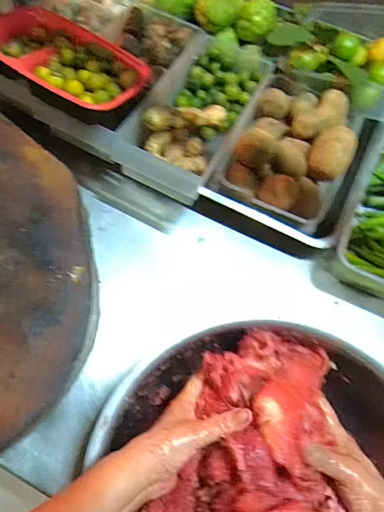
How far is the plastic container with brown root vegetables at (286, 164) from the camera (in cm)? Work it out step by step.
Opposite edges: (337, 88), (269, 218)
Actual size ≈ 21.9 cm
Size in the image = sqrt((337 - 269)^2 + (218 - 88)^2) = 147 px
Focal length ≈ 400 px
Depth = focal length * actual size / size in the image = 400 * 21.9 / 147 = 59.6 cm
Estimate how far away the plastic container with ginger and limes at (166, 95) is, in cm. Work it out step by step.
Opposite edges: (209, 36), (124, 175)
Actual size ≈ 24.6 cm
Size in the image = sqrt((209 - 124)^2 + (175 - 36)^2) = 163 px
Depth = focal length * actual size / size in the image = 400 * 24.6 / 163 = 60.4 cm
